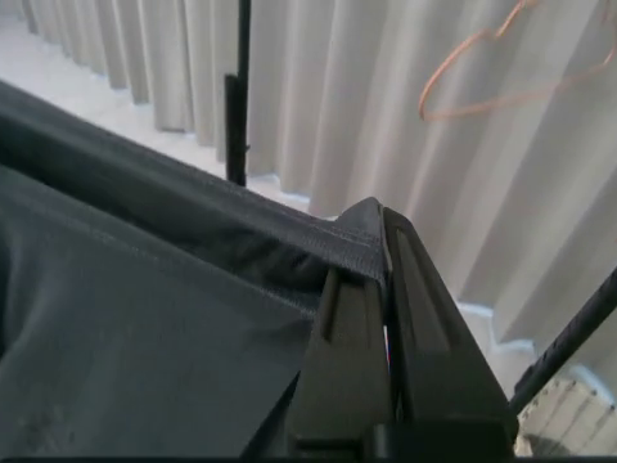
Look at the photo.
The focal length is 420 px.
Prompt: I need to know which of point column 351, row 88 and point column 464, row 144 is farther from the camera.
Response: My answer is point column 351, row 88.

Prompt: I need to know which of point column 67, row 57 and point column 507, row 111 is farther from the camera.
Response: My answer is point column 67, row 57.

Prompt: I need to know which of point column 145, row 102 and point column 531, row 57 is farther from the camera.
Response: My answer is point column 145, row 102.

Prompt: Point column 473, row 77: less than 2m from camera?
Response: Yes

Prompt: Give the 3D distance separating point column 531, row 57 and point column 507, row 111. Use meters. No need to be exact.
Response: Straight line: 0.14m.

